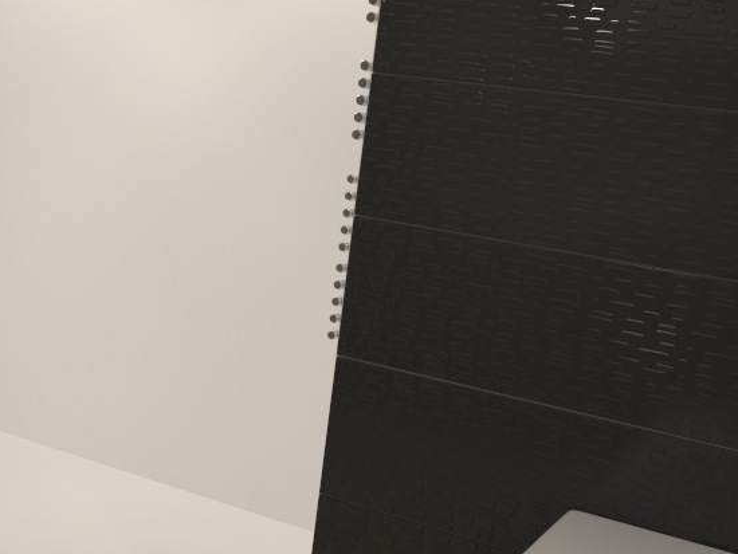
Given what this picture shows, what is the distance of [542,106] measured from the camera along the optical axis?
2155 mm

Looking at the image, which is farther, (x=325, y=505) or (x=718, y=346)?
(x=325, y=505)

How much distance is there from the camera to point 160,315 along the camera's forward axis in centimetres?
397

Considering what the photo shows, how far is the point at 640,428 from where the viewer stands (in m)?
2.14

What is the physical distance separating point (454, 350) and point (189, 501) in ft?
6.18

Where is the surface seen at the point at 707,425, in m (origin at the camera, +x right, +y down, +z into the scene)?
(0.57, 0.25, 2.09)

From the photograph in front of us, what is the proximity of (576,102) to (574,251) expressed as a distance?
264mm

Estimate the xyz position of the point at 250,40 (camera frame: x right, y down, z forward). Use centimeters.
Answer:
(-38, -75, 374)

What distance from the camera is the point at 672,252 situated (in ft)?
6.85

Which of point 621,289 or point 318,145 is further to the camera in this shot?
point 318,145

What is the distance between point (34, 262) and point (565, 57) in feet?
8.49

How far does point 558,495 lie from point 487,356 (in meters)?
0.27

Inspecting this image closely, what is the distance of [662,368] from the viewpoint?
211 cm

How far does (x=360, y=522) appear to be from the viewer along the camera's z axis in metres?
2.38

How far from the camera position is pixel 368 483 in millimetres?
2363

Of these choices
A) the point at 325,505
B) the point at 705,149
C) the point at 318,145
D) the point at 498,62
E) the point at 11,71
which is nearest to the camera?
the point at 705,149

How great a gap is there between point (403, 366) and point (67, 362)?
7.07ft

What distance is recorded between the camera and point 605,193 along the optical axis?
2.12 meters

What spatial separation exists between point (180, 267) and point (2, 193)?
0.81 meters

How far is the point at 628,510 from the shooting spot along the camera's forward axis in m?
2.16

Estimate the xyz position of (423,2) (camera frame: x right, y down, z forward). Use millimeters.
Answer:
(104, -520, 2231)

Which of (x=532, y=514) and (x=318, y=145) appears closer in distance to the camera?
(x=532, y=514)

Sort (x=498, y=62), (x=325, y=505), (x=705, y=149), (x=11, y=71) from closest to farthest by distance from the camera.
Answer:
(x=705, y=149), (x=498, y=62), (x=325, y=505), (x=11, y=71)
